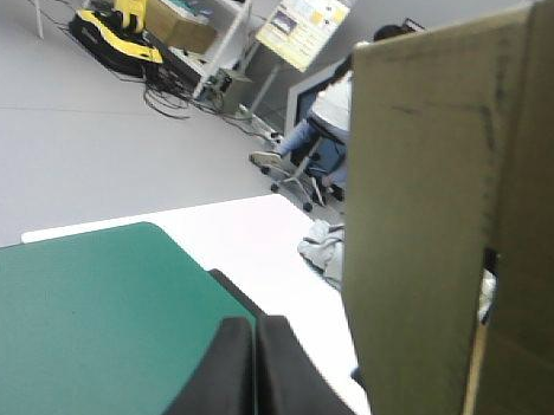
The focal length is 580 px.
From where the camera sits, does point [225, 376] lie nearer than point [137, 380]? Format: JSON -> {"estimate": true}
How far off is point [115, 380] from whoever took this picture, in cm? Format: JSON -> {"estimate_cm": 69.6}
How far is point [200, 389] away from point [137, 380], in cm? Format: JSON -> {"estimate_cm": 67.5}
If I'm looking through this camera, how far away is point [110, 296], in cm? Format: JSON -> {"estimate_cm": 82.0}
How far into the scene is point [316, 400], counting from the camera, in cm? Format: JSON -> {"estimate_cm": 8.4}
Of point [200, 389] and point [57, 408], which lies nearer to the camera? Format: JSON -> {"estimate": "point [200, 389]"}
